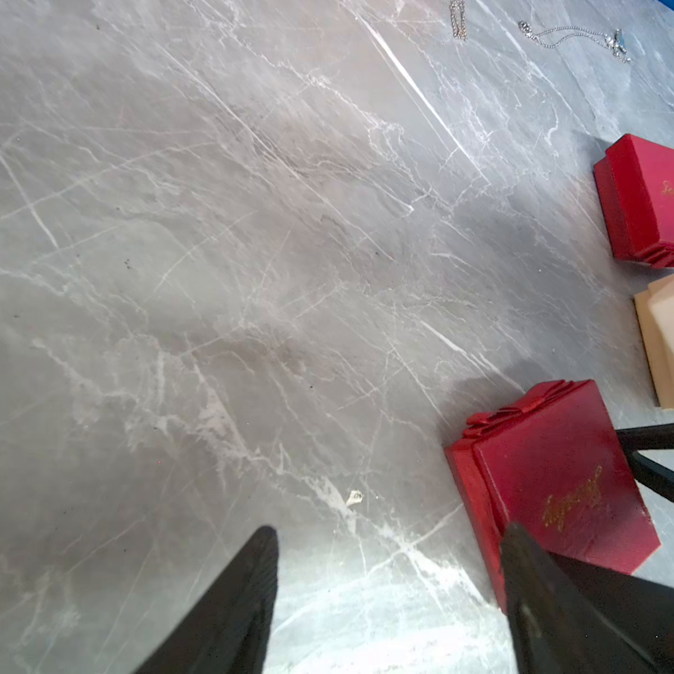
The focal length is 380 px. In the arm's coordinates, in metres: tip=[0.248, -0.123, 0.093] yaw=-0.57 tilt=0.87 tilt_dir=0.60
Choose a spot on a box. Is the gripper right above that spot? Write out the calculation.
Box: at (653, 192)
Where the gripper would land: (315, 509)
Error right in the picture ≈ 0.226 m
Error up in the picture ≈ 0.191 m
Picture right, in the arm's axes = (cos(yaw), sin(yaw)) = (cos(-0.57), sin(-0.57)) = (0.842, -0.540)
Picture up, in the arm's axes = (-sin(yaw), cos(yaw)) = (0.540, 0.842)
Move = error right × picture right + error up × picture up = 0.226 × (0.842, -0.540) + 0.191 × (0.540, 0.842) = (0.293, 0.039) m
Goal = tip + move = (0.248, -0.123) + (0.293, 0.039) = (0.541, -0.084) m
Distance to move = √(0.293² + 0.039²) = 0.296 m
Lined up (within 0.02 m)? 0.296 ≥ 0.02, so no
